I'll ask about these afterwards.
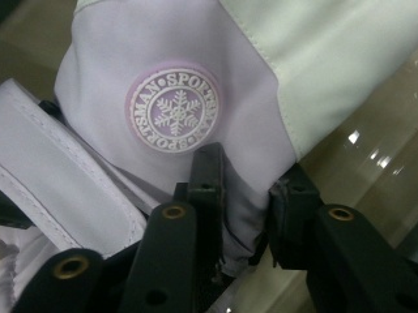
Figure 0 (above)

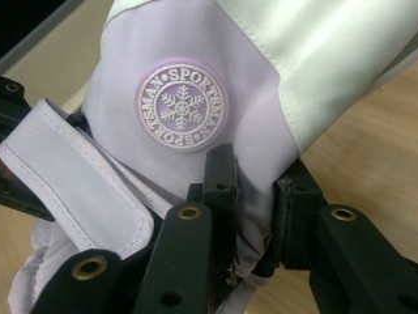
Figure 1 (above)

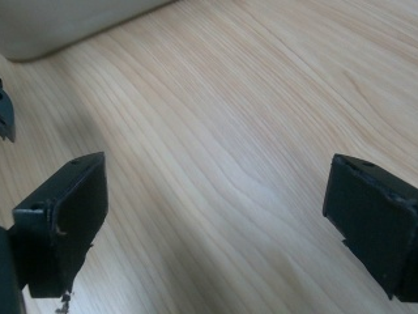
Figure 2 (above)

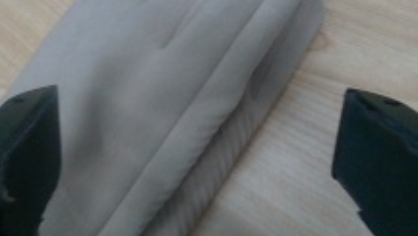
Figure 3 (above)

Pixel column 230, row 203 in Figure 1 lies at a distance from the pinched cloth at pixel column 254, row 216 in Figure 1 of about two centimetres.
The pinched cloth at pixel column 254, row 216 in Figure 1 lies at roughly nine centimetres from the camera.
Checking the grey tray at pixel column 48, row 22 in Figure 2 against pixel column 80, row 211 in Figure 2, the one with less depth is pixel column 80, row 211 in Figure 2.
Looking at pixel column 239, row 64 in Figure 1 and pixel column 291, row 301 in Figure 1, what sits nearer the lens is pixel column 239, row 64 in Figure 1.
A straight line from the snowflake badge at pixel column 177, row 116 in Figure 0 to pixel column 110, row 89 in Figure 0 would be two centimetres long.
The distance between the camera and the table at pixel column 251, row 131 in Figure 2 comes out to seventeen centimetres.
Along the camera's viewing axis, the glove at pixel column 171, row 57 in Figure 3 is fourteen centimetres out.
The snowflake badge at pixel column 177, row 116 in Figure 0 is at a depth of nine centimetres.
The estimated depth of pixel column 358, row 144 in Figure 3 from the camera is ten centimetres.
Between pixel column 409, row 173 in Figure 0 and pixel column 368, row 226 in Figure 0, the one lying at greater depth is pixel column 409, row 173 in Figure 0.
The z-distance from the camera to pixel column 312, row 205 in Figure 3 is fifteen centimetres.
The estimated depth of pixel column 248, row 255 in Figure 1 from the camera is nine centimetres.
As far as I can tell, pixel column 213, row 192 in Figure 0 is seven centimetres from the camera.
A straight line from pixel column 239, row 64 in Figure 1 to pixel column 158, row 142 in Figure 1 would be three centimetres long.
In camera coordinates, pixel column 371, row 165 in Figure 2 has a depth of nine centimetres.
